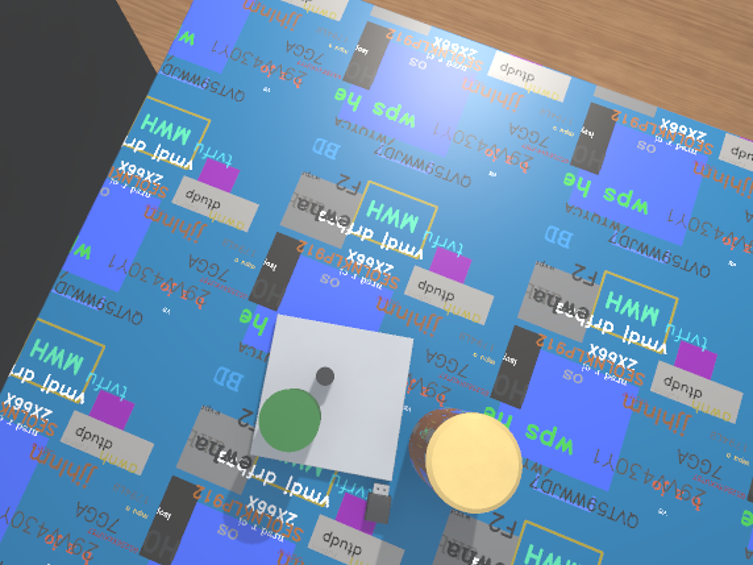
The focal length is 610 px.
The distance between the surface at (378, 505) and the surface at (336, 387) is 0.11 m.
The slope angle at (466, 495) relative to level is 0°.
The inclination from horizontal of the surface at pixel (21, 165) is 90°.
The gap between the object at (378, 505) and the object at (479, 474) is 0.03 m.
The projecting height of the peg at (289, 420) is 0.07 m.
